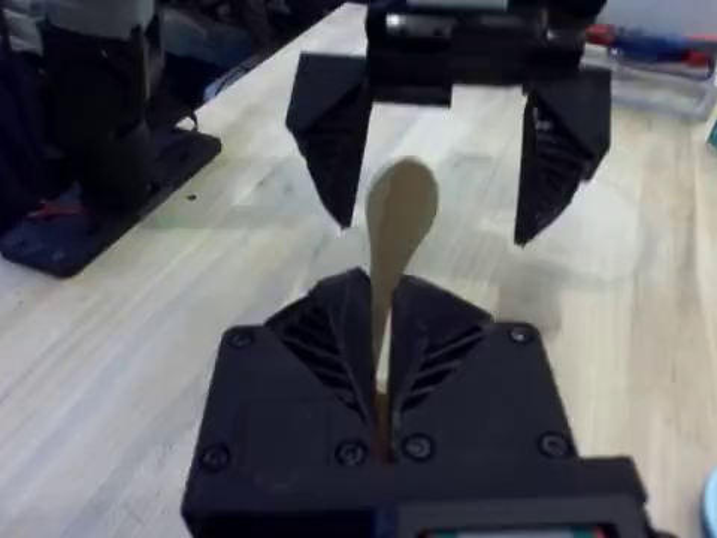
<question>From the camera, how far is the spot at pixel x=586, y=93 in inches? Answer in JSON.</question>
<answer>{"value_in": 11.3}</answer>
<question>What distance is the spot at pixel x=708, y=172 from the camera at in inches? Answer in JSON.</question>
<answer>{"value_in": 20.1}</answer>
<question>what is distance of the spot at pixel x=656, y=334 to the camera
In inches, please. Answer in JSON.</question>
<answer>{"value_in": 14.3}</answer>
